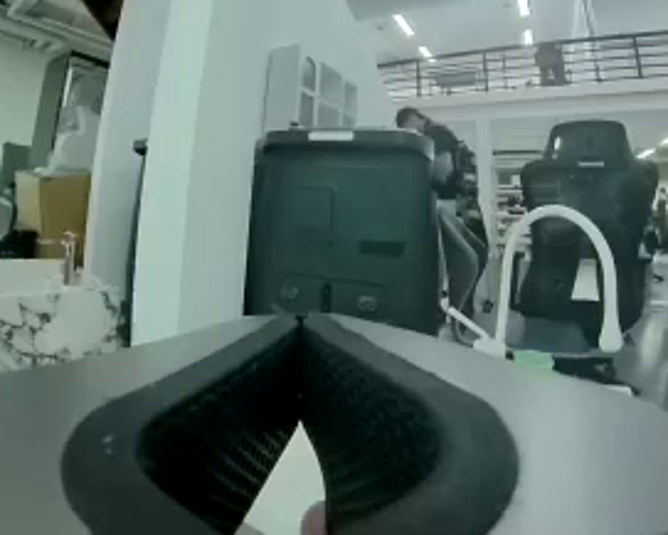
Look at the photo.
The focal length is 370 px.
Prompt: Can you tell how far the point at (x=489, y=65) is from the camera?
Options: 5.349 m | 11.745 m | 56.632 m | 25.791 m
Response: 5.349 m

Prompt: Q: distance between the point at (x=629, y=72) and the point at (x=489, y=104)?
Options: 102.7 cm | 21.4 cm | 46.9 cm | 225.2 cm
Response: 225.2 cm

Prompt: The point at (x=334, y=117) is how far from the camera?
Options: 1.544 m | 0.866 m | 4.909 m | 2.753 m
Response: 2.753 m

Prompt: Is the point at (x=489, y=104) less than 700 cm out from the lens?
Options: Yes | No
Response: Yes

